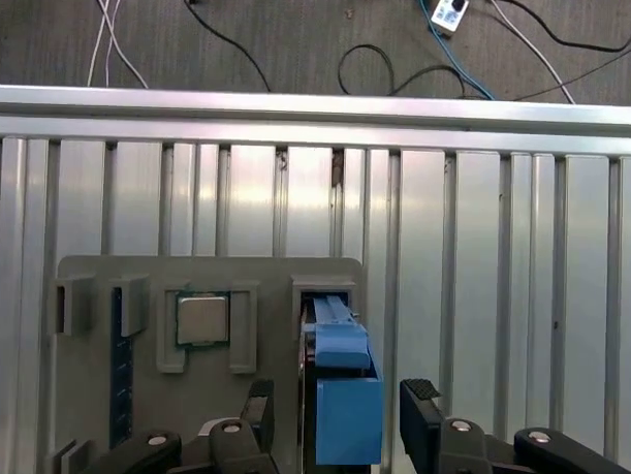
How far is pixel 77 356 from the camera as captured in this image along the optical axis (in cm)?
27.3

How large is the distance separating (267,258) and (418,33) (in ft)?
3.617

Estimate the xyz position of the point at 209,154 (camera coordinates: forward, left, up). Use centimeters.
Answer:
(28.8, 7.5, 5.8)

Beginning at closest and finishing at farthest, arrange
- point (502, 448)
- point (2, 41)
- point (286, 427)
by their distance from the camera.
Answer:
point (502, 448), point (286, 427), point (2, 41)

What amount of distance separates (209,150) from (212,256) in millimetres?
75

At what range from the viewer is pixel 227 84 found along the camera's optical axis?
1.139 m

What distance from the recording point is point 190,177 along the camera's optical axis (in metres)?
0.287

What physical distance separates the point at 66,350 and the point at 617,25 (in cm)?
154.8

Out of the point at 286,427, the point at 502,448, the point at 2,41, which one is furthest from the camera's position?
the point at 2,41

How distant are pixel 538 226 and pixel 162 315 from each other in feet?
0.878

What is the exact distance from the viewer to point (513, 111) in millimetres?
291

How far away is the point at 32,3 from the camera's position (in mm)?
1133

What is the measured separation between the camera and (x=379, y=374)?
0.132 meters

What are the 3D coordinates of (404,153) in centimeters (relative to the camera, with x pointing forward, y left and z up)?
(29.1, -6.3, 5.9)

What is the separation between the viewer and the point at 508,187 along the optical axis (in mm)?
296

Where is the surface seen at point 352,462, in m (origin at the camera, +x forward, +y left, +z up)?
(0.127, -0.012, -0.070)

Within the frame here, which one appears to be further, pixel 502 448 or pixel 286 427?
pixel 286 427

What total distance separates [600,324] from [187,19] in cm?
122.0

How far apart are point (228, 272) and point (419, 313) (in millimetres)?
136

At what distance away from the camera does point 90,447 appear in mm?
271

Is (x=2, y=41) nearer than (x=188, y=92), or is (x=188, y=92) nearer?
(x=188, y=92)

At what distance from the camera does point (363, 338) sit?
12.9 cm

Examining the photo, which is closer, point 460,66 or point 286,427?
point 286,427
